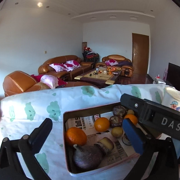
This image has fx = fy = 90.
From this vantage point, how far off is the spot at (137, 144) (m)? 0.06 m
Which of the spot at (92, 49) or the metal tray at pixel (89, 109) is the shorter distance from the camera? the metal tray at pixel (89, 109)
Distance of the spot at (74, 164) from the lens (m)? 0.09 m
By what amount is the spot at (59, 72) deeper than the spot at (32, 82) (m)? 1.11 m
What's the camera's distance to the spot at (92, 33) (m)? 3.87 m
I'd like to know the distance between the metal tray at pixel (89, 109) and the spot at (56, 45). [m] 3.28 m
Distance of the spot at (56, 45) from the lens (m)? 2.71 m
